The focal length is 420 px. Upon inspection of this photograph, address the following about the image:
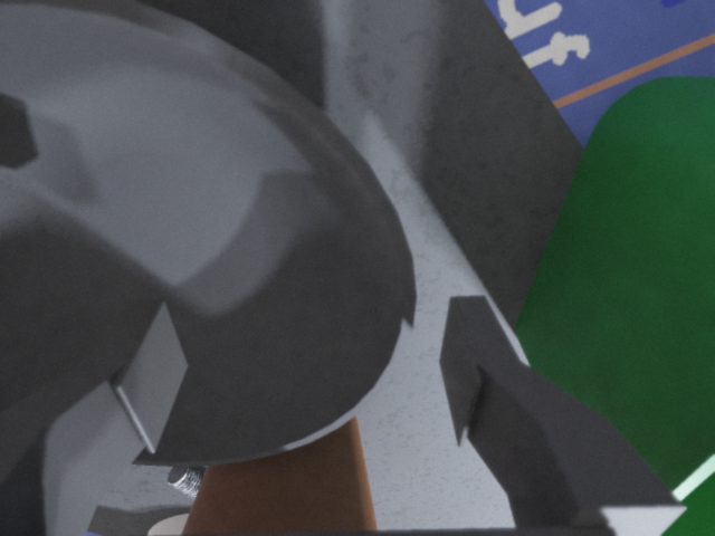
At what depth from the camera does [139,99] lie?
101 mm

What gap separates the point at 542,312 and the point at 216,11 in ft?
0.425

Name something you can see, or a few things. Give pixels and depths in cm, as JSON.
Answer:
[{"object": "bowl", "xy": [191, 228], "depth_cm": 12.8}]

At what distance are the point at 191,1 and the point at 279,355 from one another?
0.345 feet

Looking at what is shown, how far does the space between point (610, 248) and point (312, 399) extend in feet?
0.323

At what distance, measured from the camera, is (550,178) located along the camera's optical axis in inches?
5.01

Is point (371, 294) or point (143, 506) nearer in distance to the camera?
point (371, 294)

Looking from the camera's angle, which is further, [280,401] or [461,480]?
[461,480]

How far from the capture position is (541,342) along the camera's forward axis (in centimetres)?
14.5

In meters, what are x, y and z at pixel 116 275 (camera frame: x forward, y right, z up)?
(0.138, -0.078, -0.002)

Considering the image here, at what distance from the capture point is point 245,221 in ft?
0.417

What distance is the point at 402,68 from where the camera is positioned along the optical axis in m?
0.107

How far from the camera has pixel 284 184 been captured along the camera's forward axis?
117 millimetres

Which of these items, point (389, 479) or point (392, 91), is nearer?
point (392, 91)

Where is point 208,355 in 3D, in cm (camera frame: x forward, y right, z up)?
(15.3, -5.4, -3.2)

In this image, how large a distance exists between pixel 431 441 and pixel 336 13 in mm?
193

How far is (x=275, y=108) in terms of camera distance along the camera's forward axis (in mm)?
86

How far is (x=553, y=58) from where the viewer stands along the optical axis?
10.7cm
